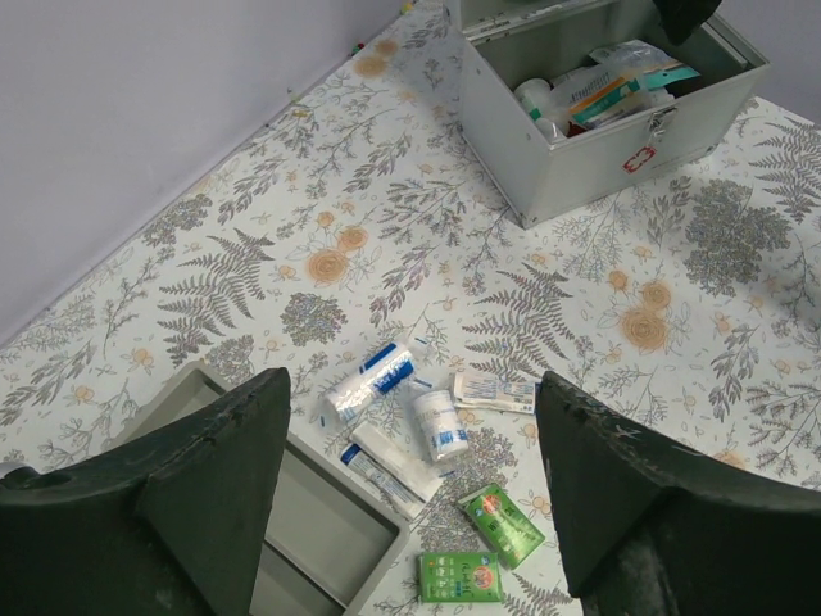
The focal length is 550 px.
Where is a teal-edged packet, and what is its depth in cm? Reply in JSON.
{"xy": [515, 538], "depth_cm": 42.2}
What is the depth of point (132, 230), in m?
0.573
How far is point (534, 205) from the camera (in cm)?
54.6
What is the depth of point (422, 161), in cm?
61.7
